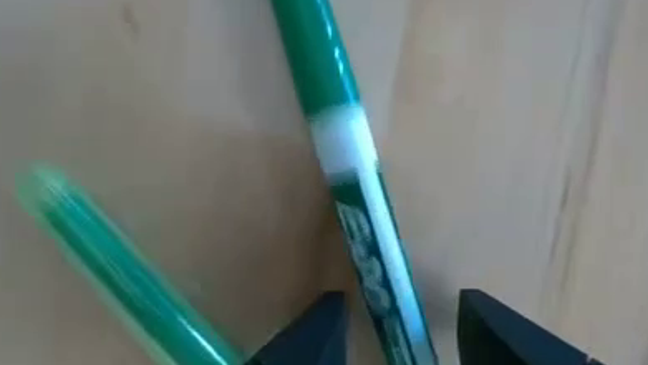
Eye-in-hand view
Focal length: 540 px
Q: I want to know the distance between the gripper fingertips and the marker at pixel column 325, row 87. [inches]
A: 1.9in.
